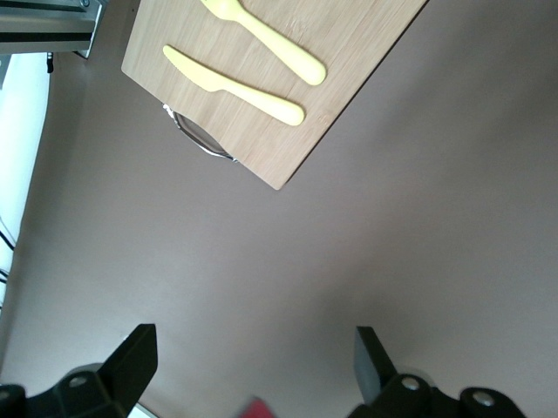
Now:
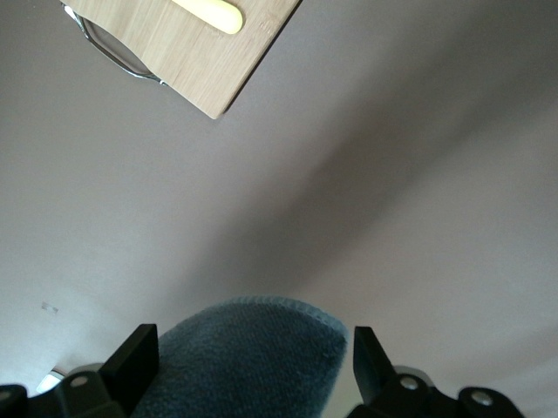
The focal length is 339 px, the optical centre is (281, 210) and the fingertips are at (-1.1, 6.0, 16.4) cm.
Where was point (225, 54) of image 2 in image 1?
[288, 140]
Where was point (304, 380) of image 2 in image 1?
out of view
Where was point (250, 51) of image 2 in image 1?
[310, 138]
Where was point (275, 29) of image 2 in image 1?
[331, 121]
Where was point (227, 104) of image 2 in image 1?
[288, 178]
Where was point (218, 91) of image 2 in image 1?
[281, 167]
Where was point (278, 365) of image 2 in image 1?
out of view
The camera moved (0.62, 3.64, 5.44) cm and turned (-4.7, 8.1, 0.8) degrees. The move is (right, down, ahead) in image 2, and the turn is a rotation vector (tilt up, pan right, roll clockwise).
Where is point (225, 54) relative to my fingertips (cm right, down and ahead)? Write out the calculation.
In image 1: (288, 140)
Lens distortion: small
Without the rotation = (288, 140) rotated by (4.7, -8.1, -0.8) degrees = (238, 110)
Shift in y = 110 - 54 = 56 px
Pixels from centre = 110 - 210 = -100 px
Depth = (focal length · move down - pixels from centre · move ahead) / shift = (339 · 3.64 - (-100) · 5.44) / 56 = (1233.96 - (-544)) / 56 = 1777.96 / 56 = 31.7 cm
Right of the camera ≈ -5.3 cm
Down from the camera ≈ -14.7 cm
From the fingertips = (right, down, depth) - fingertips = (-5.3, -14.7, 31.7) - (-1.1, 6.0, 16.4) = (-4.2, -20.7, 15.3) cm
Between the fingers? no
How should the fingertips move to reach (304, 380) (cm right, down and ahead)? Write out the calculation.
In image 1: out of view, so can't triangulate
Depth by eye ≈ 14.8 cm
Right of the camera = (x - centre x) · depth / focal length = (304 - 281) · 14.8 / 339 = 1.0 cm
Down from the camera = (y - centre y) · depth / focal length = (380 - 210) · 14.8 / 339 = 7.4 cm
From the fingertips = (right, down, depth) - fingertips = (1.0, 7.4, 14.8) - (-1.1, 6.0, 16.4) = (2.1, 1.4, -1.6) cm
Between the fingers? maybe
